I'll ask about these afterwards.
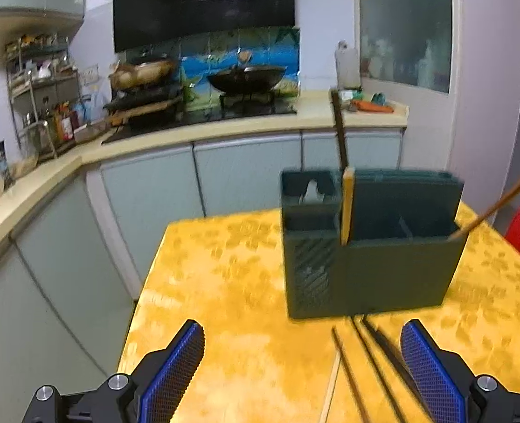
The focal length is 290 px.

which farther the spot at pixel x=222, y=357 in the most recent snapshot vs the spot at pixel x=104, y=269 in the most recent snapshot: the spot at pixel x=104, y=269 in the most recent snapshot
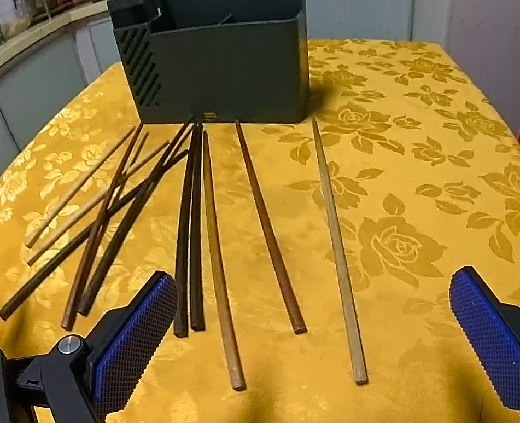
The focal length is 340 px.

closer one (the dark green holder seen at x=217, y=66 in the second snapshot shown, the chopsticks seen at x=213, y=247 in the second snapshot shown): the chopsticks
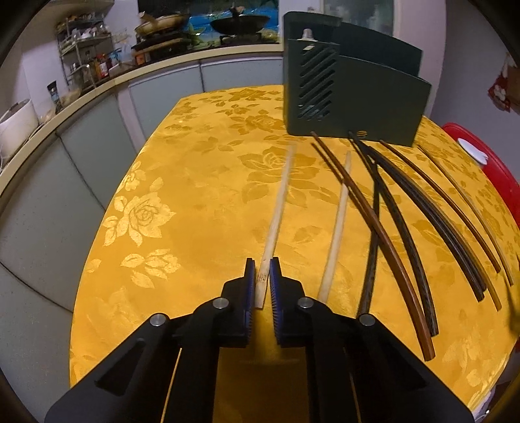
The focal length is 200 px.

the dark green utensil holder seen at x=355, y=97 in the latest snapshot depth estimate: 0.193m
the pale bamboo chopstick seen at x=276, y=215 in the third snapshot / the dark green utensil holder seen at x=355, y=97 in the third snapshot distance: 0.179m
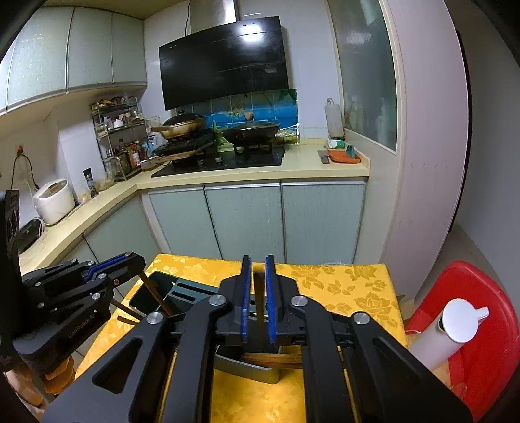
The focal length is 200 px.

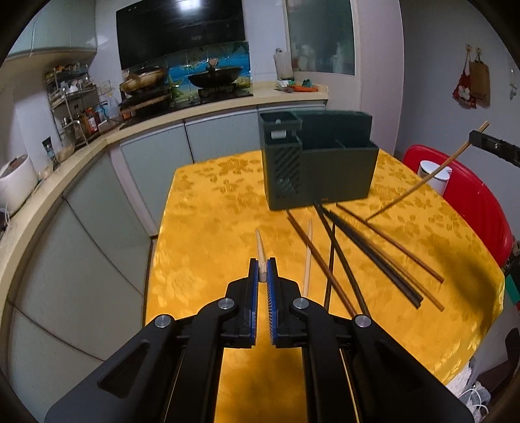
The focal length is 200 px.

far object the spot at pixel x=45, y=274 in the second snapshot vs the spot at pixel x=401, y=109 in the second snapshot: the spot at pixel x=401, y=109 in the second snapshot
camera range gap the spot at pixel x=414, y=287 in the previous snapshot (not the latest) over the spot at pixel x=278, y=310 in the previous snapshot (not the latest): 0.610m
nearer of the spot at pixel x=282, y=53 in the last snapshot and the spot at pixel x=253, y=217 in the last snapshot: the spot at pixel x=253, y=217 in the last snapshot
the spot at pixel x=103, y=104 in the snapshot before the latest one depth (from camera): 0.871m
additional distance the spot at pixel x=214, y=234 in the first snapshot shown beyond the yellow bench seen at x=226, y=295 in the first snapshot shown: 0.140m
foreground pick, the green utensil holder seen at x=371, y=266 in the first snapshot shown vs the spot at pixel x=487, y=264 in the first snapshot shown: the green utensil holder seen at x=371, y=266 in the first snapshot shown
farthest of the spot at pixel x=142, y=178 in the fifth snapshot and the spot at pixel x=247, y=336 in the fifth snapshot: the spot at pixel x=142, y=178 in the fifth snapshot
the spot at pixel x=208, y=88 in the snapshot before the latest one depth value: 1.058m
